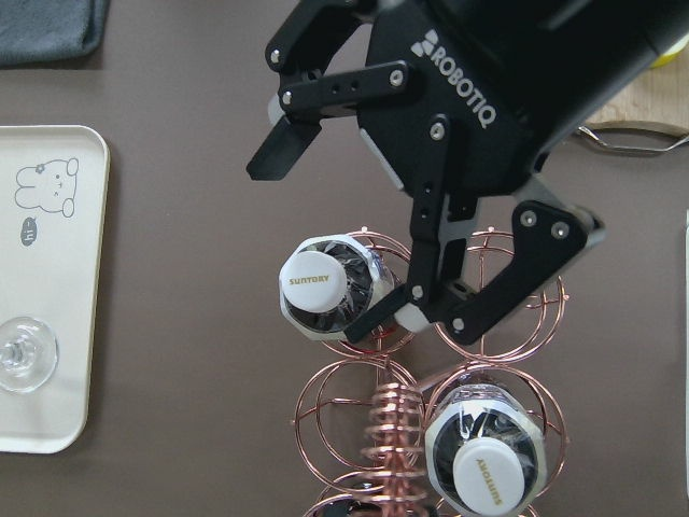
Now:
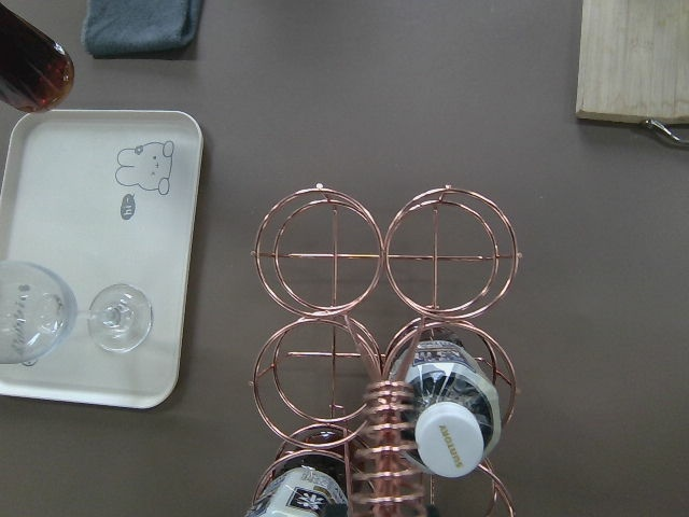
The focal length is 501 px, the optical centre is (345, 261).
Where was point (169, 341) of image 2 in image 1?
[76, 377]
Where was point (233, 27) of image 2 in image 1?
[140, 33]
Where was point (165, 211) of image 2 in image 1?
[69, 235]
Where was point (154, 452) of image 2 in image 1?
[63, 501]
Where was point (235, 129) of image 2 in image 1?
[145, 143]
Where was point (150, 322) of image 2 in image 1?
[55, 357]
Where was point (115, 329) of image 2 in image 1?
[17, 366]
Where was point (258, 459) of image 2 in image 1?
[178, 502]
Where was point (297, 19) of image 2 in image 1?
[210, 24]
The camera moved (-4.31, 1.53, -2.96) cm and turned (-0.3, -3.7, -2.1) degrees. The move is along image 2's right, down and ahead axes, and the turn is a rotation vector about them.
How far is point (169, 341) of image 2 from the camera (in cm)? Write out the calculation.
In image 1: (76, 377)
Lens distortion: small
Without the rotation = (76, 377) rotated by (0.3, 3.7, 2.1) degrees = (113, 362)
Disparity in x = 113 - 169 = -56 px
Pixels from centre = 113 - 345 = -232 px
Depth = (focal length * move right - pixels from centre * move ahead) / disparity = (501 * (-4.31) - (-232) * (-2.96)) / (-56) = (-2159.31 - 686.72) / (-56) = -2846.03 / (-56) = 50.8 cm
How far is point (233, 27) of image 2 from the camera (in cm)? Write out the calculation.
In image 1: (140, 33)
Lens distortion: small
Without the rotation = (140, 33) rotated by (0.3, 3.7, 2.1) degrees = (185, 29)
Disparity in x = 185 - 233 = -48 px
Pixels from centre = 185 - 345 = -160 px
Depth = (focal length * move right - pixels from centre * move ahead) / disparity = (501 * (-4.31) - (-160) * (-2.96)) / (-48) = (-2159.31 - 473.6) / (-48) = -2632.91 / (-48) = 54.9 cm
